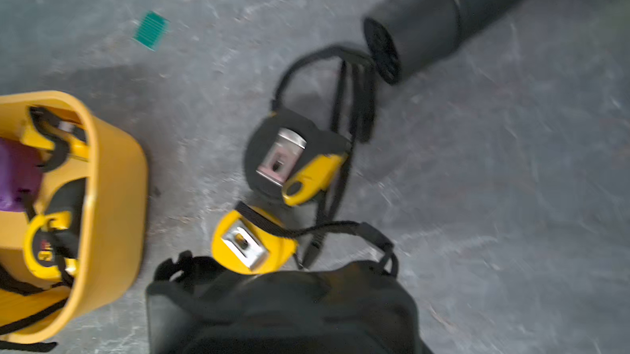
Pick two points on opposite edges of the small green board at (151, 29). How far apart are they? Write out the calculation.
Real span ≈ 3.0 cm
Edge pixels: (142, 44), (160, 16)
Span in pixels = sqrt((160 - 142)^2 + (44 - 16)^2) = 33 px
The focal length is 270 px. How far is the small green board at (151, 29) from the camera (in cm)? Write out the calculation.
Depth = focal length * real span / span in pixels = 270 * 3.0 / 33 = 24.5 cm
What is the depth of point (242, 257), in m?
0.190
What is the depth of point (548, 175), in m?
0.172
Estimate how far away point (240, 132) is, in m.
0.228
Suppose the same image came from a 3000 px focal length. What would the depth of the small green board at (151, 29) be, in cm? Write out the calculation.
Depth = focal length * real span / span in pixels = 3000 * 3.0 / 33 = 272.7 cm
